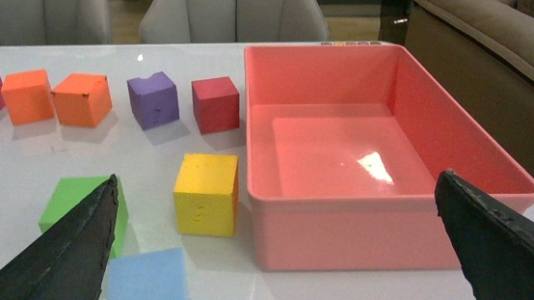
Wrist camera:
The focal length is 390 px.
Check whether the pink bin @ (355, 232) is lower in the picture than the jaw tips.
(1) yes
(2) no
1
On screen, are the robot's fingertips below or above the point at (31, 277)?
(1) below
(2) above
2
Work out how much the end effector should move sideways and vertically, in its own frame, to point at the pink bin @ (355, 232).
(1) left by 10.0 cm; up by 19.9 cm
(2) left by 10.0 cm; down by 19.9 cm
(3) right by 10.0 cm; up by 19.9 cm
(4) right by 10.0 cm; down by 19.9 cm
4
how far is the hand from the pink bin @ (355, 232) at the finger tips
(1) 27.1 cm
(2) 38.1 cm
1
